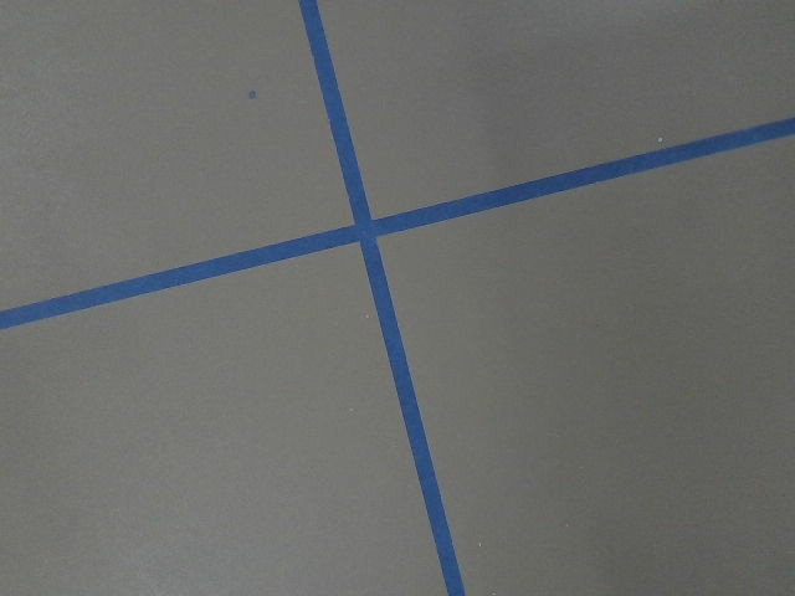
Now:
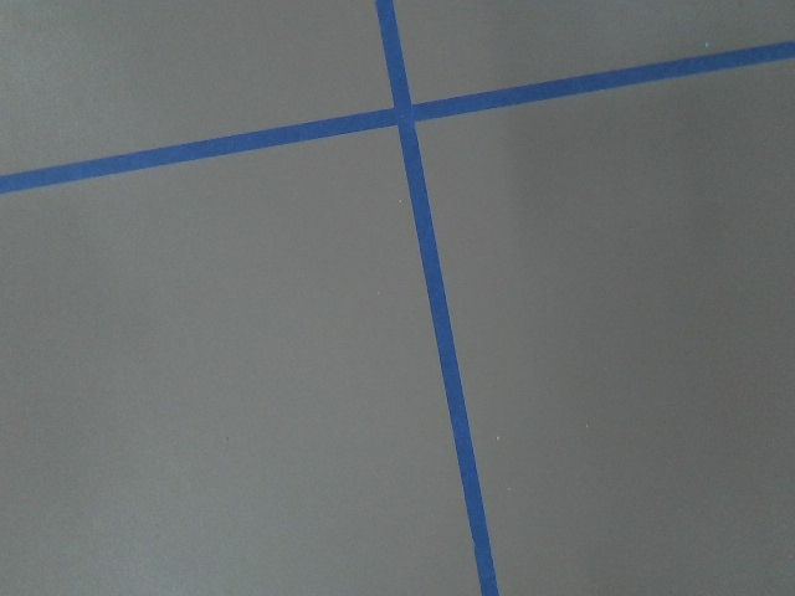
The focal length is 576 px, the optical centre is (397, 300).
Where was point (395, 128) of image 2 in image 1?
[357, 244]
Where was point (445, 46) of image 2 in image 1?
[400, 160]
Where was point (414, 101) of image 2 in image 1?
[374, 217]
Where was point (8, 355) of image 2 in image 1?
out of view
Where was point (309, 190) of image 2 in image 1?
[276, 312]
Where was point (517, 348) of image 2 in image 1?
[494, 452]
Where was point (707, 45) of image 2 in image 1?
[660, 140]
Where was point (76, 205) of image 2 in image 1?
[42, 344]
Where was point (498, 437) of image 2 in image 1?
[482, 542]
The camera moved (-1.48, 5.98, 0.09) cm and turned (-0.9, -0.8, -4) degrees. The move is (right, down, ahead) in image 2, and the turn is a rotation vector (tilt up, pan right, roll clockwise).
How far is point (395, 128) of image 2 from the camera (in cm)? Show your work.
Same point in image 1: (357, 244)
Lens distortion: small
Corrected for the turn = (357, 244) rotated by (0.9, 0.8, 4) degrees = (369, 233)
Shift in y = 233 − 128 = 105 px
Pixels from centre = 233 − 300 = -67 px
Depth = (focal length × move down − pixels from centre × move ahead) / shift = (576 × 5.98 − (-67) × 0.09) / 105 = (3444.48 − (-6.03)) / 105 = 3450.51 / 105 = 32.9 cm
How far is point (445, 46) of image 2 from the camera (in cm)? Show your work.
Same point in image 1: (400, 160)
Lens distortion: small
Corrected for the turn = (400, 160) rotated by (0.9, 0.8, 4) degrees = (418, 151)
Shift in y = 151 − 46 = 105 px
Pixels from centre = 151 − 300 = -149 px
Depth = (focal length × move down − pixels from centre × move ahead) / shift = (576 × 5.98 − (-149) × 0.09) / 105 = (3444.48 − (-13.41)) / 105 = 3457.89 / 105 = 32.9 cm
